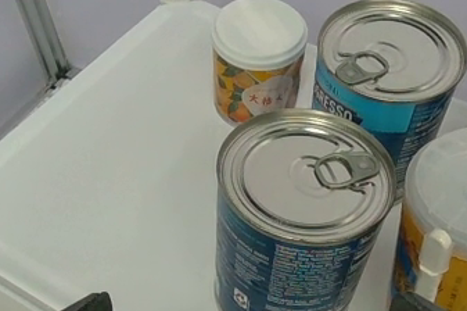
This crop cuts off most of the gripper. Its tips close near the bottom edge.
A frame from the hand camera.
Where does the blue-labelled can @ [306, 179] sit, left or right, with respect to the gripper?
Right

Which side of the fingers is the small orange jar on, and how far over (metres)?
0.003 metres to the right

